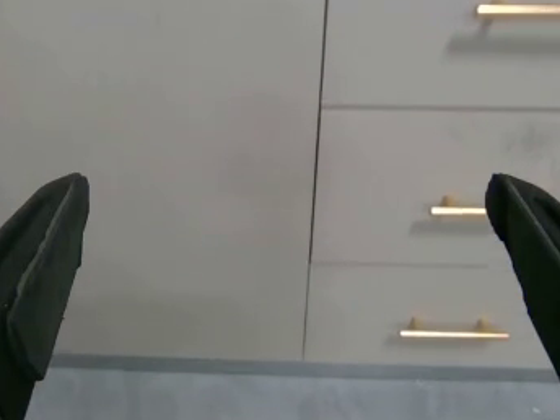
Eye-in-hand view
Tell me how far into the scene the spot at (500,80) sits, measured from the camera. I need it in mm.

Around 506 mm.

Distance of the spot at (500,80) relative to the spot at (505,118) in mm?

Just about 42 mm.

What is the Euclidean distance between the spot at (85,293) and the spot at (266,326) in mm?

Around 246 mm, point to point.

How far does the spot at (54,409) sit from the spot at (363,87) in mm?

About 707 mm.

Quick sanity check: the spot at (54,409) more than 700 mm out from the camera? Reply YES or NO.

YES.

